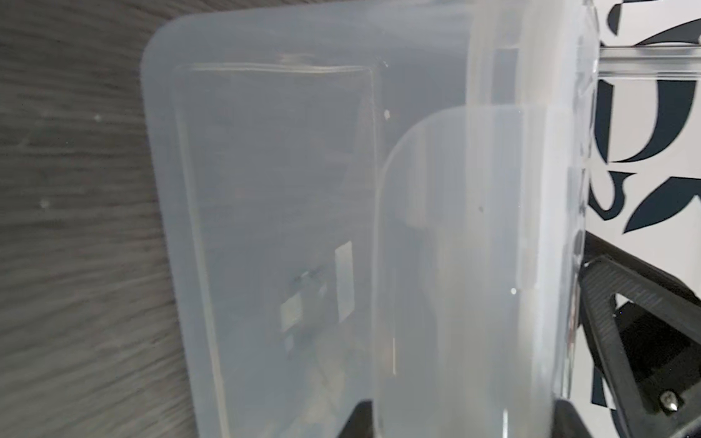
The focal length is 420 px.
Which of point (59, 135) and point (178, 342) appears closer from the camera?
point (59, 135)

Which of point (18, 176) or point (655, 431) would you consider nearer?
point (18, 176)

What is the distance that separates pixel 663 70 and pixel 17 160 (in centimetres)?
64.3

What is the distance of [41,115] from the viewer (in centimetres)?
10.6

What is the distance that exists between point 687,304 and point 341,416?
145 millimetres

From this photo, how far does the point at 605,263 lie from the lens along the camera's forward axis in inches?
6.16

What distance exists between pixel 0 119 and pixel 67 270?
0.107ft

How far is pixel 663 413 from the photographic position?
149mm

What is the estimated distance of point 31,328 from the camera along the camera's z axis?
0.364 feet

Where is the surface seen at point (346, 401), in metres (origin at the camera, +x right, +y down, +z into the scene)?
(0.001, 0.067, 0.175)

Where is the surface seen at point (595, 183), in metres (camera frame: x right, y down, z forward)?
(0.363, -0.048, 0.555)

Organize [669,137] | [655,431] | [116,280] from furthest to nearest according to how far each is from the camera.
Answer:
[669,137], [655,431], [116,280]

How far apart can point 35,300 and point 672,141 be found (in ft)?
2.135

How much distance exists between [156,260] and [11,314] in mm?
30

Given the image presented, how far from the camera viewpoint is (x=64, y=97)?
0.108 metres

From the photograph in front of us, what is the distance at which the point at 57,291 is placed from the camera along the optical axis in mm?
114

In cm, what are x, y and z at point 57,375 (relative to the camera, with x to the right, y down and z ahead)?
(-6.3, 3.2, 11.6)

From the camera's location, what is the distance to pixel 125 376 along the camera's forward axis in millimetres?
130

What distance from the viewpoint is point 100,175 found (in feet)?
0.384

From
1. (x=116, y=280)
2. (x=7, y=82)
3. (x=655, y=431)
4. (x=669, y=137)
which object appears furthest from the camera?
(x=669, y=137)

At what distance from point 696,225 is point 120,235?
642 mm

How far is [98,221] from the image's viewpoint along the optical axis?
0.389 ft

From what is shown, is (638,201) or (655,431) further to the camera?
(638,201)
